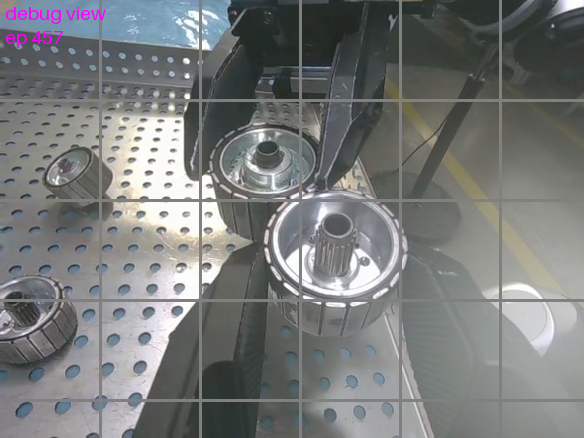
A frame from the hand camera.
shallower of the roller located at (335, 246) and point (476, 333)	point (476, 333)
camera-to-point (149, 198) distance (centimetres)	25.1
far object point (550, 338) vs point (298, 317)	point (550, 338)
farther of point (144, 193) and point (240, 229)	point (144, 193)
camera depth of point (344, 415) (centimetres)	16.9
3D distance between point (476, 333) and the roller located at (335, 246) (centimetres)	3.7
